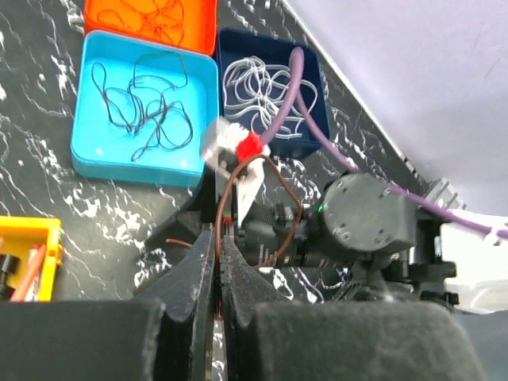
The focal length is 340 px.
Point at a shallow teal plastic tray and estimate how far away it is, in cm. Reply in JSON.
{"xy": [105, 146], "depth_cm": 46.4}
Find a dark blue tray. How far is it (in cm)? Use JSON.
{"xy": [238, 44], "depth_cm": 56.4}
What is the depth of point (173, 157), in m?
0.50
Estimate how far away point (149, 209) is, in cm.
46.5
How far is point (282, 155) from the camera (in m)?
0.56
